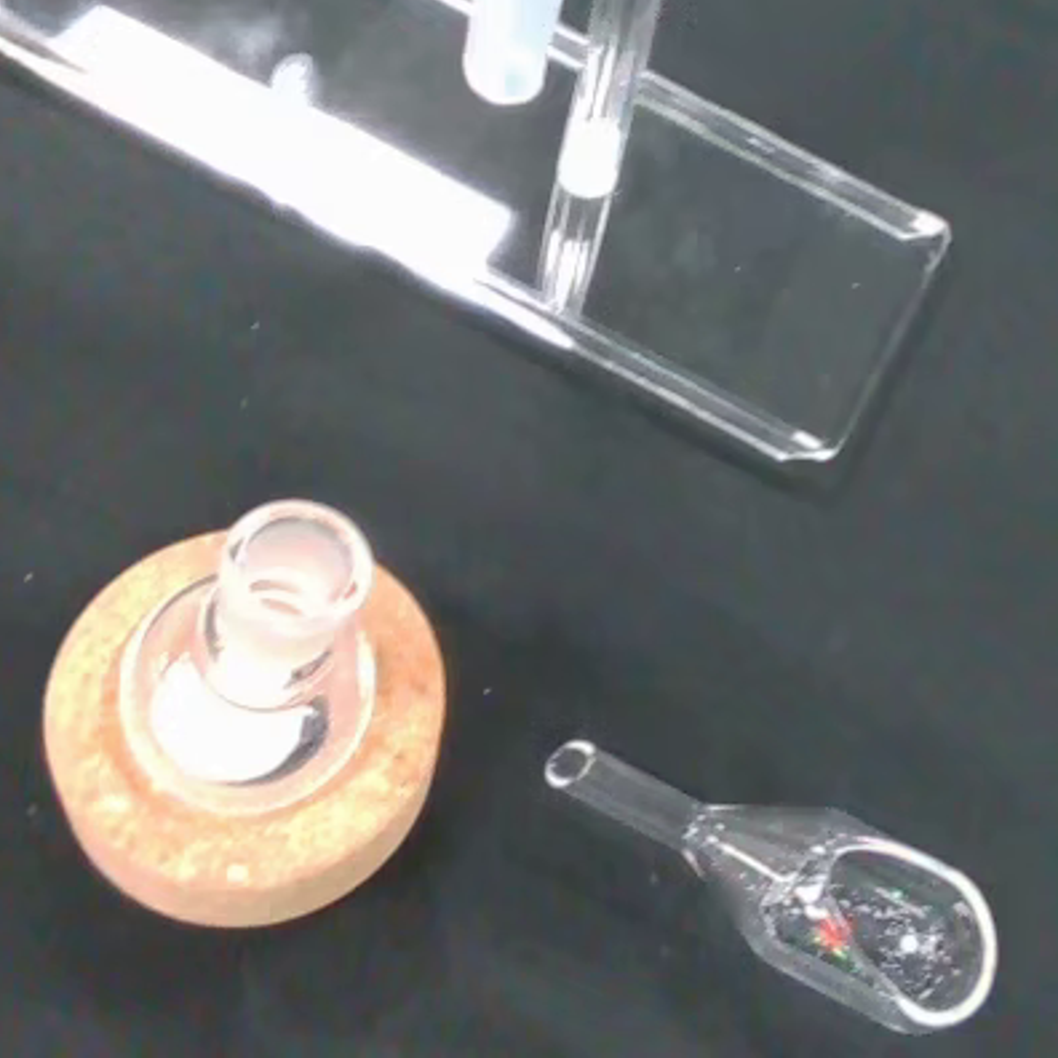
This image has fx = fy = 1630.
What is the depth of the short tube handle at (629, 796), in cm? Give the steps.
Actual size ≈ 3.5 cm
Edge pixels: (553, 756), (688, 827)
Apparent size = √((688 - 553)² + (827 - 756)²) = 153 px
Depth = focal length · actual size / apparent size = 1630 · 3.5 / 153 = 37.3 cm
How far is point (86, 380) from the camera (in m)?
0.401
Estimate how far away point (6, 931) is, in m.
0.333
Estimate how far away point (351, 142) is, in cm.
45.8
